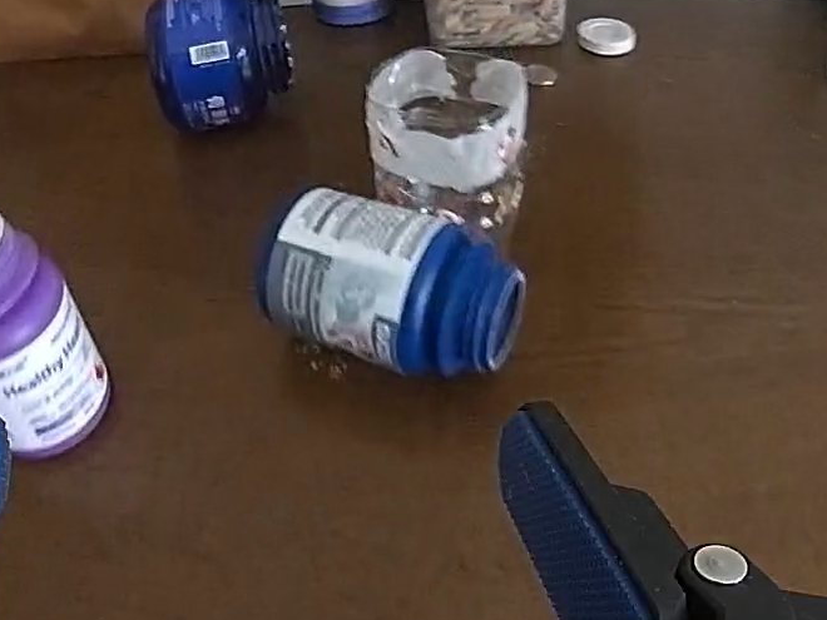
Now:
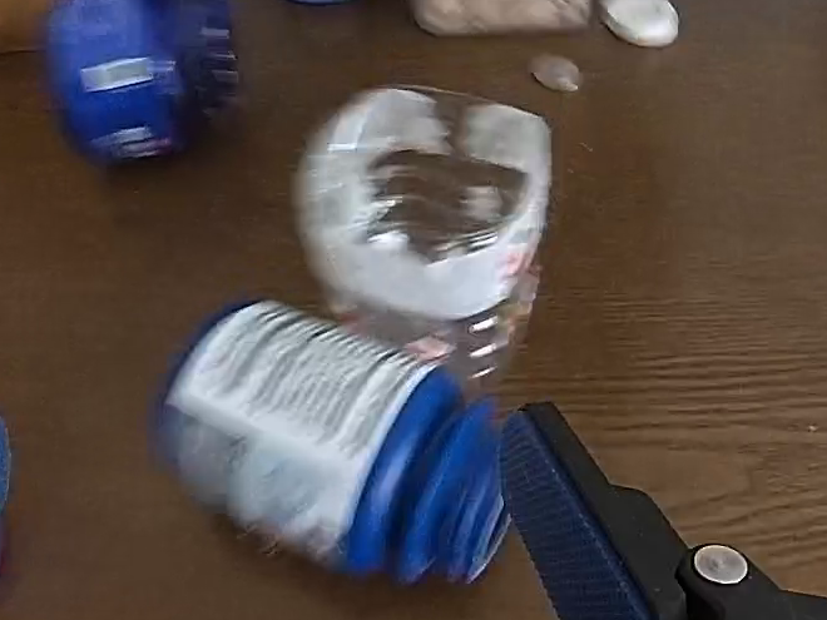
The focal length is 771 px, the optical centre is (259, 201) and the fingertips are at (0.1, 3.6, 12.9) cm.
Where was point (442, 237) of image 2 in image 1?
[457, 130]
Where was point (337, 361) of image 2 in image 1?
[388, 213]
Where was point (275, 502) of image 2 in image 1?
[346, 303]
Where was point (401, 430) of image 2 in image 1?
[433, 251]
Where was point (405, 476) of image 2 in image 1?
[437, 284]
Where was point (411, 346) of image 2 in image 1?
[436, 211]
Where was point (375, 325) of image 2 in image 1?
[410, 198]
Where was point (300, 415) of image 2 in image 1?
[366, 240]
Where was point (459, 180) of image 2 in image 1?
[467, 111]
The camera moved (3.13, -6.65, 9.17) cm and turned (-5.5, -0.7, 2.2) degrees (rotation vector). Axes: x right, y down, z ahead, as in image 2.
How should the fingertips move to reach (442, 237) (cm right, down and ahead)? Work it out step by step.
In image 1: (457, 130)
Lens distortion: small
Without the rotation = (457, 130) rotated by (5.5, 0.7, -2.2) degrees = (466, 46)
Disparity in y = 46 - 237 = -191 px
Pixels from centre = 46 - 201 = -155 px
Depth = (focal length · move down - pixels from centre · move ahead) / disparity = (771 · (-6.65) - (-155) · 9.17) / (-191) = (-5127.15 - (-1421.35)) / (-191) = -3705.8 / (-191) = 19.4 cm
Right of the camera = (x - centre x) · depth / focal length = (442 - 259) · 19.4 / 771 = 4.6 cm
Down from the camera = (y - centre y) · depth / focal length = (237 - 201) · 19.4 / 771 = 0.9 cm
From the fingertips = (right, down, depth) - fingertips = (4.6, 0.9, 19.4) - (0.1, 3.6, 12.9) = (4.5, -2.7, 6.5) cm
Between the fingers? no
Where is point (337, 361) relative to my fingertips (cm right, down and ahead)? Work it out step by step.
In image 1: (388, 213)
Lens distortion: small
Without the rotation = (388, 213) rotated by (5.5, 0.7, -2.2) degrees = (397, 134)
Disparity in y = 134 - 361 = -227 px
Pixels from centre = 134 - 201 = -67 px
Depth = (focal length · move down - pixels from centre · move ahead) / disparity = (771 · (-6.65) - (-67) · 9.17) / (-227) = (-5127.15 - (-614.39)) / (-227) = -4512.76 / (-227) = 19.9 cm
Right of the camera = (x - centre x) · depth / focal length = (337 - 259) · 19.9 / 771 = 2.0 cm
Down from the camera = (y - centre y) · depth / focal length = (361 - 201) · 19.9 / 771 = 4.1 cm
From the fingertips = (right, down, depth) - fingertips = (2.0, 4.1, 19.9) - (0.1, 3.6, 12.9) = (1.9, 0.5, 7.0) cm
Between the fingers? no
